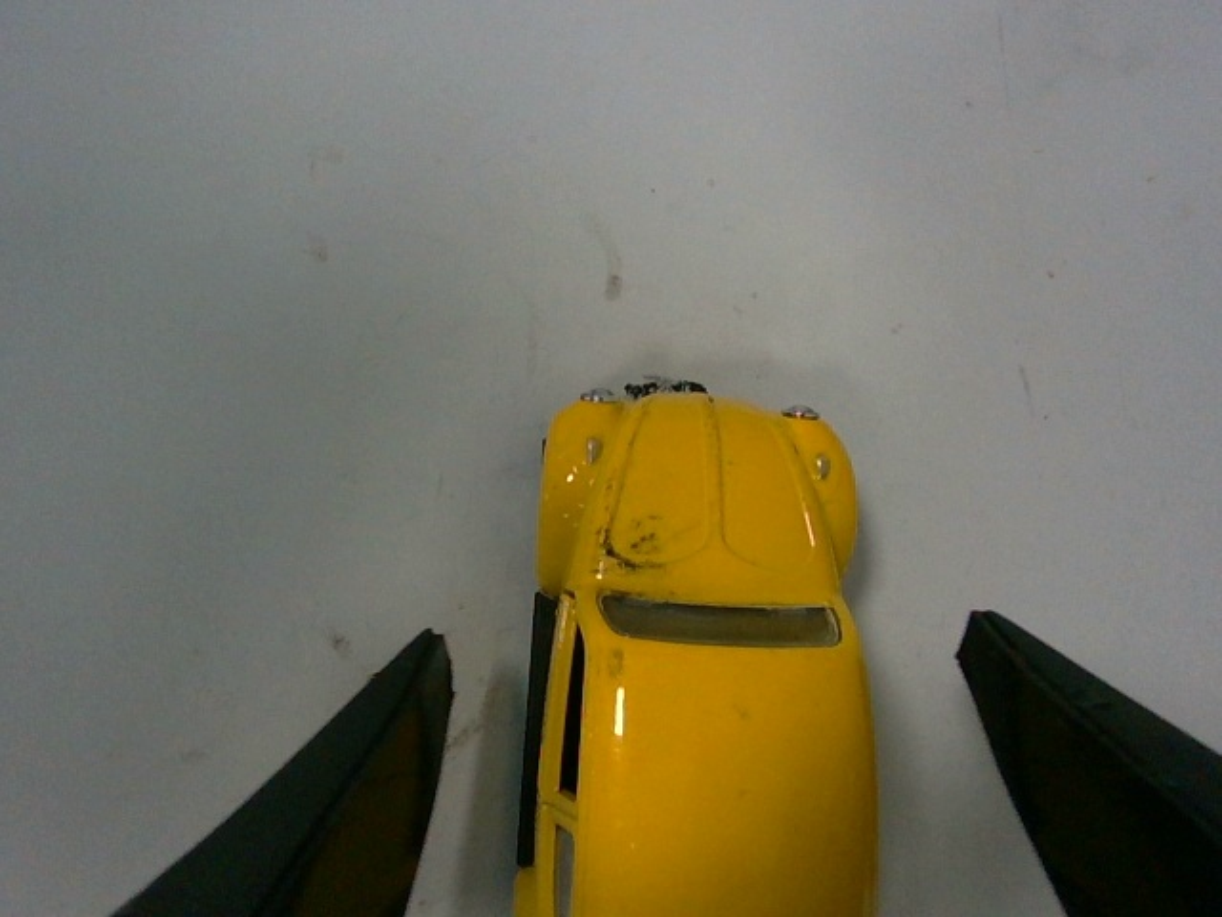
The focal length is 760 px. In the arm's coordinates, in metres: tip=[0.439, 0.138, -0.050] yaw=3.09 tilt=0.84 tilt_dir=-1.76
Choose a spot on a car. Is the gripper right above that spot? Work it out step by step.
Car: at (697, 669)
Where the gripper would land: (671, 638)
Error right in the image ≈ 0.001 m
Error up in the image ≈ -0.005 m
Image right, in the arm's axes = (cos(yaw), sin(yaw)) = (cos(3.09), sin(3.09)) = (-0.999, 0.052)
Image up, in the arm's axes = (-sin(yaw), cos(yaw)) = (-0.052, -0.999)
Move = error right · image right + error up · image up = 0.001 · (-0.999, 0.052) + (-0.005) · (-0.052, -0.999) = (-0.001, 0.005) m
New position = tip + move = (0.439, 0.138) + (-0.001, 0.005) = (0.438, 0.143) m
Distance to move = √((-0.001)² + 0.005²) = 0.005 m
Lined up (within 0.02 m)? 0.005 < 0.02, so yes
